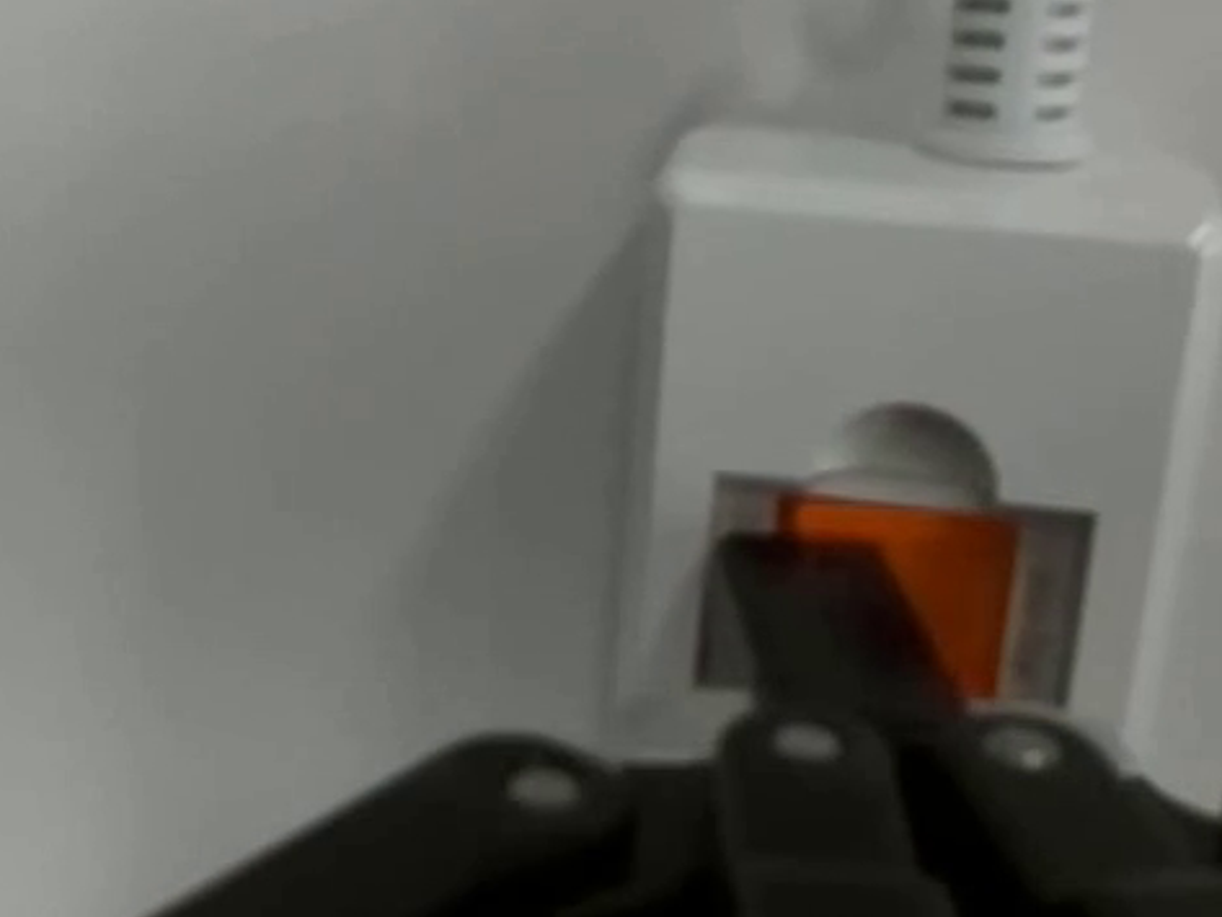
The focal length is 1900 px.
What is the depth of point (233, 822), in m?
0.24
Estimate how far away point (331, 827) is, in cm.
11.6
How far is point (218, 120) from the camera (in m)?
0.21
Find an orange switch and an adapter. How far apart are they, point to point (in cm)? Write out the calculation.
Orange switch: at (944, 548), depth ≈ 16.5 cm
Adapter: at (933, 316), depth ≈ 15.9 cm
Difference in the image plane ≈ 2.0 cm
Depth difference = 16.5 - 15.9 = 0.6 cm
Total distance = sqrt(difference in the image plane^2 + depth difference^2) = sqrt(2.0^2 + 0.6^2) = 2.1 cm
